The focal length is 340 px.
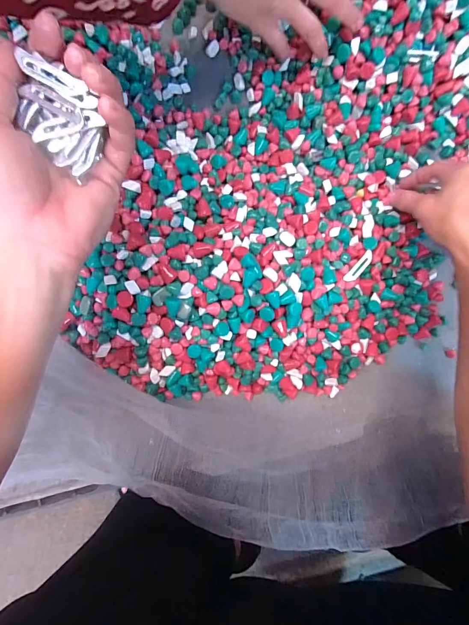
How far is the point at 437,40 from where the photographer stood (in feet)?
1.094

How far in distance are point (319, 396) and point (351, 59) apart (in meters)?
0.356

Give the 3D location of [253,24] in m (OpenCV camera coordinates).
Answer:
(0.017, -0.256, 0.301)

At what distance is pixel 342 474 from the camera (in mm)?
345

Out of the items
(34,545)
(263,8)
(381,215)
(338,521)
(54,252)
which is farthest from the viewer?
(34,545)

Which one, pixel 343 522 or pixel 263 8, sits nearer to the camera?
pixel 263 8

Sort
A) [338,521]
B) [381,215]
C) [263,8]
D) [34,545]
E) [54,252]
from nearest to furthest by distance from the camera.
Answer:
1. [54,252]
2. [263,8]
3. [338,521]
4. [381,215]
5. [34,545]

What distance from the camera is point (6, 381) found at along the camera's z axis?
187mm

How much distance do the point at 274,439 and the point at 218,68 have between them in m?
0.410

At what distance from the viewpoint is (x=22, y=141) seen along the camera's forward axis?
17.1 cm

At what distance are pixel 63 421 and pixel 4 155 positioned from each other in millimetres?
254

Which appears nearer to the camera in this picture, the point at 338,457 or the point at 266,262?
the point at 266,262

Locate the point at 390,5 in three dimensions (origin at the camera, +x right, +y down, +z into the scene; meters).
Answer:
(0.150, -0.295, 0.325)

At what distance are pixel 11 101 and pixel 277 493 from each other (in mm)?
358

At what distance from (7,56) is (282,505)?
38.3 cm

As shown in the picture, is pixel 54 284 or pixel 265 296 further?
pixel 265 296

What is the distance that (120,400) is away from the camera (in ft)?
1.048

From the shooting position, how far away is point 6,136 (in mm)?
164

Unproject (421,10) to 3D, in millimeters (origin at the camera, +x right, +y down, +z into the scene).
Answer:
(176, -284, 318)

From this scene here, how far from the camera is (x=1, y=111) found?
6.65 inches

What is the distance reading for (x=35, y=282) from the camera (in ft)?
0.572

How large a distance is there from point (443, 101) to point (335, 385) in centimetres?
32.2

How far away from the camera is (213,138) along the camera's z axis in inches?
14.30
